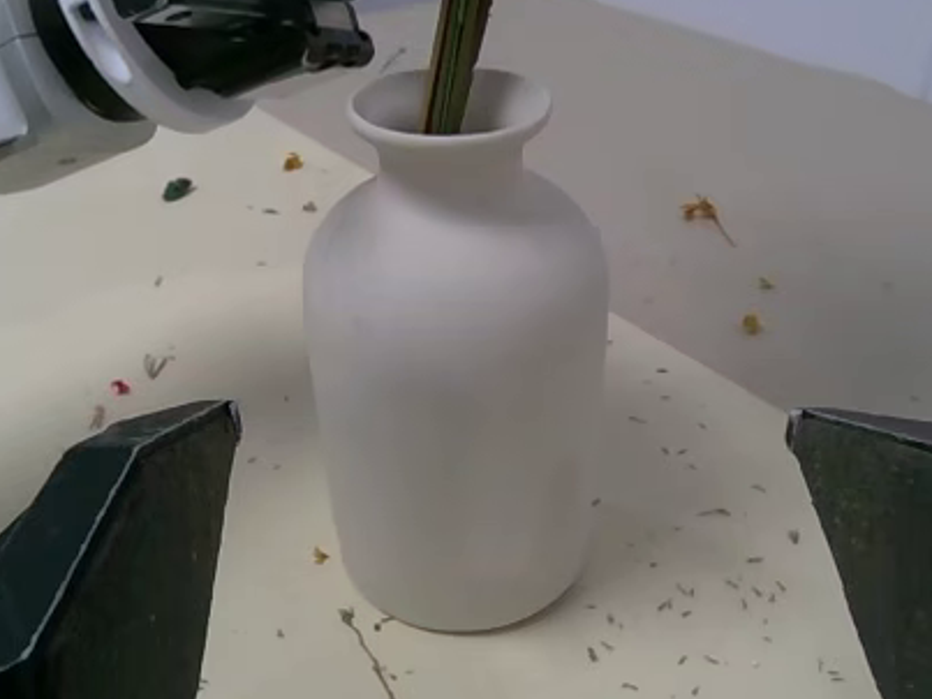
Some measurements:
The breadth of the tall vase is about 7.3 cm.
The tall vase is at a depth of 19.9 cm.
